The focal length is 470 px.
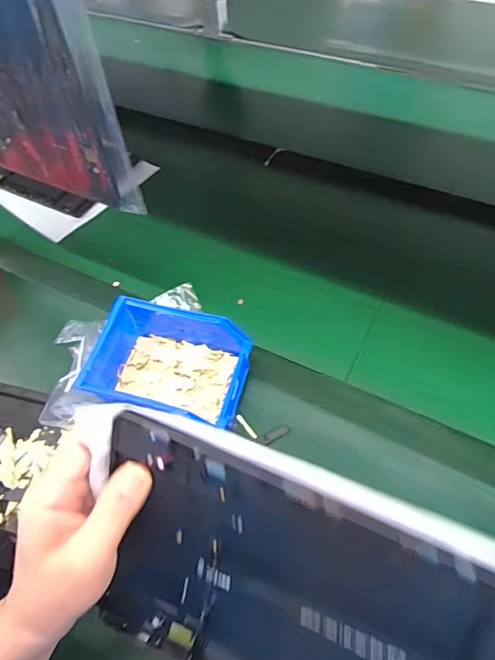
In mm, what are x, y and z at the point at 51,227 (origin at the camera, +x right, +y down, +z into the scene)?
(-421, -221, 1000)

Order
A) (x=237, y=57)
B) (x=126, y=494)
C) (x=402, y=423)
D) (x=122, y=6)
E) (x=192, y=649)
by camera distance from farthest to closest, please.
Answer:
(x=122, y=6) → (x=237, y=57) → (x=402, y=423) → (x=192, y=649) → (x=126, y=494)

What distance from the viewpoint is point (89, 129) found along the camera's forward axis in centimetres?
38.6

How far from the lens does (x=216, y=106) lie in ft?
3.84

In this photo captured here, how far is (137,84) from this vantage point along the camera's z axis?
3.434 feet

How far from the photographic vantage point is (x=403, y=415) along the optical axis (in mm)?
467

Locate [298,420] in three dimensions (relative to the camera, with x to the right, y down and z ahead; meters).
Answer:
(0.051, 0.092, 0.474)

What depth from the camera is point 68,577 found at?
22.7 centimetres

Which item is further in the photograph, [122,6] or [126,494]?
[122,6]

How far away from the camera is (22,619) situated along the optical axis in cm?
24.1

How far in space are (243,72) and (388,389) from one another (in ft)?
3.14

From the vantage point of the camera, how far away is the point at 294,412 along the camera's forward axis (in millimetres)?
477

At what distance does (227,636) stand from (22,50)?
0.41 meters

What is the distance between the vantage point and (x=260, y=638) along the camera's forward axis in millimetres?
246

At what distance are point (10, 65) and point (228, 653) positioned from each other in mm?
431

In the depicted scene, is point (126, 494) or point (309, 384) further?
point (309, 384)

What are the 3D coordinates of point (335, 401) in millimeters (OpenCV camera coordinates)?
(90, 73, 475)

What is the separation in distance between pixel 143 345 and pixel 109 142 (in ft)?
0.73

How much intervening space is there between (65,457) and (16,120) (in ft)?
1.15

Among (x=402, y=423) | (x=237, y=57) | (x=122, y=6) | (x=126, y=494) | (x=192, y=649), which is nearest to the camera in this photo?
(x=126, y=494)

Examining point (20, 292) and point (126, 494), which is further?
point (20, 292)

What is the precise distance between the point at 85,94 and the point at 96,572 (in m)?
0.34

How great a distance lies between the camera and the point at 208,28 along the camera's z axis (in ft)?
3.61
